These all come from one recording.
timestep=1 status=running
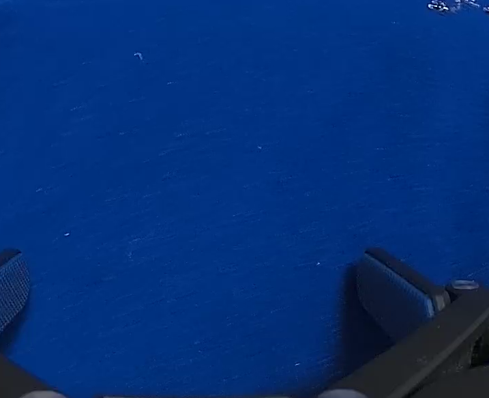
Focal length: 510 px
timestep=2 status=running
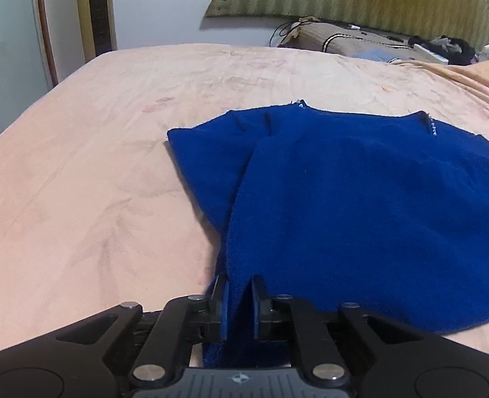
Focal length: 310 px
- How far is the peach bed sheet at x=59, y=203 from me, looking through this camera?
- 22.0 centimeters.
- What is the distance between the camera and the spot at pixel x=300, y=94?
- 40.6 centimeters.
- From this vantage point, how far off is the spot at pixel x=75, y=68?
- 120.2 centimeters.
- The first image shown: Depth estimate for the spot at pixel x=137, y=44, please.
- 22.3 centimeters.
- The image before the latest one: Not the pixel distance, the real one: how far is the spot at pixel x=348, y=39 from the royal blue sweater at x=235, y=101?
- 6.0 centimeters.
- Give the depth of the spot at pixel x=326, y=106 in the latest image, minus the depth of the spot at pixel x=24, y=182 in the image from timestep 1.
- 19.6 centimeters.
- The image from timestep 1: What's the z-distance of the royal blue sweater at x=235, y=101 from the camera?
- 19.7 centimeters.
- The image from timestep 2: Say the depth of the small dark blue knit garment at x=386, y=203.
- 20.8 centimeters.
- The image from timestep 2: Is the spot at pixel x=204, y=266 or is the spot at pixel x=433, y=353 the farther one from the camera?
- The spot at pixel x=204, y=266.
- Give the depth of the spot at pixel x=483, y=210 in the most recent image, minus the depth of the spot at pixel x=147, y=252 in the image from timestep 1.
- 4.0 centimeters.
